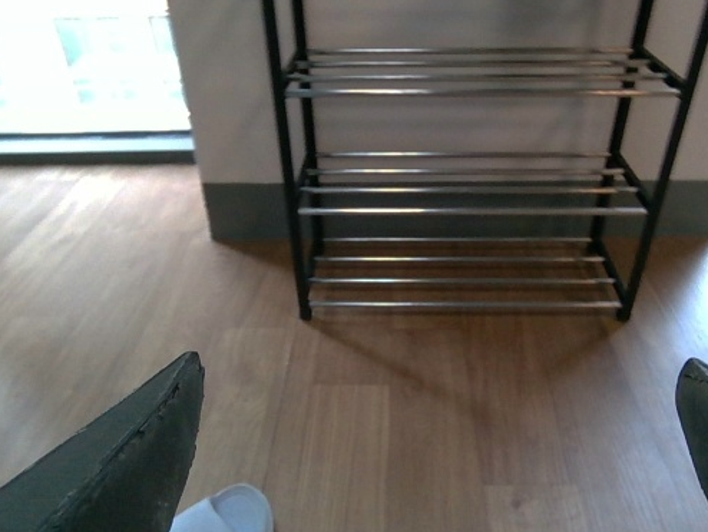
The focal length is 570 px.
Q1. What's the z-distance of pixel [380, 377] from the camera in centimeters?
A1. Approx. 74.2 cm.

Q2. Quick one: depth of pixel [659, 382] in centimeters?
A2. Approx. 70.5 cm.

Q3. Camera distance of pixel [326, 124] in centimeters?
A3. Approx. 91.7 cm.

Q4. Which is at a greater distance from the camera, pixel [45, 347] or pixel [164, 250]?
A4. Pixel [164, 250].

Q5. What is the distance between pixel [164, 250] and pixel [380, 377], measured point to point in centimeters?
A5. Approx. 49.9 cm.

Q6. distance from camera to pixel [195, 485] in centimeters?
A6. Approx. 65.0 cm.

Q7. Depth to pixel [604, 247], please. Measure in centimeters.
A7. Approx. 90.9 cm.

